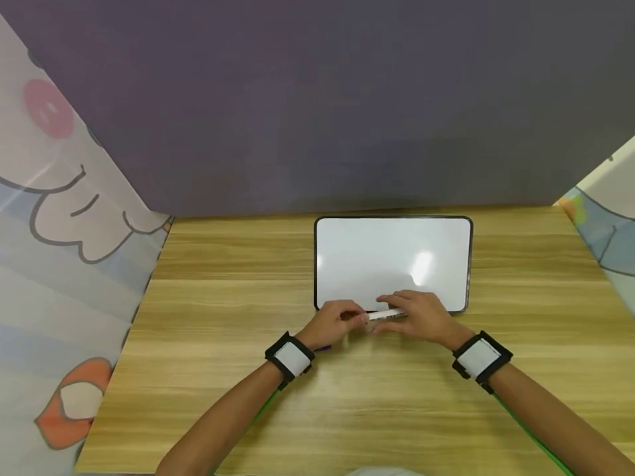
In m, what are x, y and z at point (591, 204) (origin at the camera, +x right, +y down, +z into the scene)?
(0.621, -0.084, 0.667)

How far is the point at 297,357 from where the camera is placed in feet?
1.44

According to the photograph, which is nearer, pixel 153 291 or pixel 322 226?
pixel 322 226

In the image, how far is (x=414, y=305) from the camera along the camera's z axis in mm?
478

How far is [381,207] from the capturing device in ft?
2.60

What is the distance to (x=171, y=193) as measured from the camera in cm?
66.4

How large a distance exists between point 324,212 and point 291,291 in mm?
259

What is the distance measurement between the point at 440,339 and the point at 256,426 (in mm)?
343

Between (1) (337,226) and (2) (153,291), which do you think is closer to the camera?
(1) (337,226)

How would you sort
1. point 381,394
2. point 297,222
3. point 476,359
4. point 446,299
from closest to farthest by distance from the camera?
point 476,359
point 381,394
point 446,299
point 297,222

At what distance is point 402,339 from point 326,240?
9.96 inches

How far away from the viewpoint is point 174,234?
723 mm

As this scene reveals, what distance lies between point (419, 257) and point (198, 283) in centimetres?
46.0

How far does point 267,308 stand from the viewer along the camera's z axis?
2.015 ft

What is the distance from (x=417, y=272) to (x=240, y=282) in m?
0.37

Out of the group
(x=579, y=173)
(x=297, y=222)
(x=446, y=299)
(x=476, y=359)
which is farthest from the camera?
(x=579, y=173)

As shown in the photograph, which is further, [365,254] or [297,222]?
[297,222]

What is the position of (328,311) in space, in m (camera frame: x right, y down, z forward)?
(0.018, 0.135, 0.491)

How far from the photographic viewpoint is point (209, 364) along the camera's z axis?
1.783 feet

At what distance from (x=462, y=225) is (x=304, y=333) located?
35.9 cm

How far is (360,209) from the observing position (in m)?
0.78

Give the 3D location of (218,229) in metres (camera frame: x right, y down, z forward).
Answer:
(-0.242, -0.024, 0.732)

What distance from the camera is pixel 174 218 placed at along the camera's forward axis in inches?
29.94
